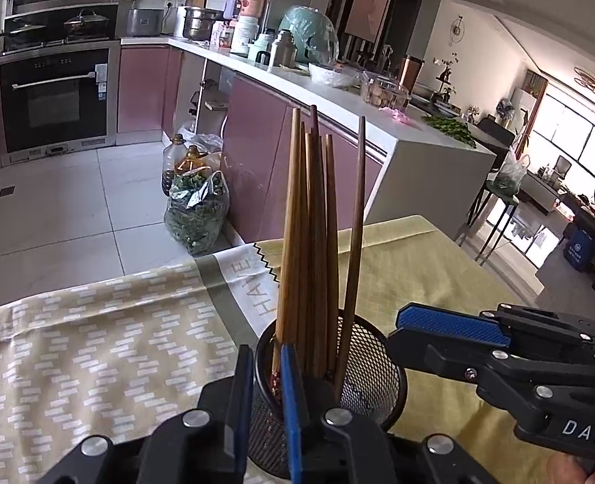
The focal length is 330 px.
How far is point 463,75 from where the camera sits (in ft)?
14.05

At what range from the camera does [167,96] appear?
203.9cm

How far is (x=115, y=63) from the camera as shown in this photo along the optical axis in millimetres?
1705

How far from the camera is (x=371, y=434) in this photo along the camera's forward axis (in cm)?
6.9

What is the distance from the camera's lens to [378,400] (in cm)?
18.4

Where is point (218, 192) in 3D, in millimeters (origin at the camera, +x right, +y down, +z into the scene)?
(-327, -209, 1345)

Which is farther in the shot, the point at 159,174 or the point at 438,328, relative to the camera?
the point at 159,174

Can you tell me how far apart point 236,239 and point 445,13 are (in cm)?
446.1

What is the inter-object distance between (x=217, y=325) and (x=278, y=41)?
125.5cm

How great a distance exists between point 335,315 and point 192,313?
15.9cm

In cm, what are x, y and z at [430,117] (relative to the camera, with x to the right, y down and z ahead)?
(45.6, -42.5, 101.2)

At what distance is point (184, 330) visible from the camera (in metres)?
0.27

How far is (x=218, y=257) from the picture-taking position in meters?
0.34

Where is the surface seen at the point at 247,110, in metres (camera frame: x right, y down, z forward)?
(-0.183, -0.506, 1.191)

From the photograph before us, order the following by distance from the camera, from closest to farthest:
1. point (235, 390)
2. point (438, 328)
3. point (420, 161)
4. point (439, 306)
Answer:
point (235, 390)
point (438, 328)
point (439, 306)
point (420, 161)

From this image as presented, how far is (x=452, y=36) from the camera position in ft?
12.33

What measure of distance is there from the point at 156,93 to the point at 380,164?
1.97 meters

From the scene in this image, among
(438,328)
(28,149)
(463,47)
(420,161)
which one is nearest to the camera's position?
(438,328)

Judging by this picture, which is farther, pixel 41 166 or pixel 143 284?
pixel 41 166

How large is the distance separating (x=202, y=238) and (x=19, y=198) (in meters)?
1.19

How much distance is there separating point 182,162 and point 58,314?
4.659ft

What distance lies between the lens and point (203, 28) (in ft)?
5.43
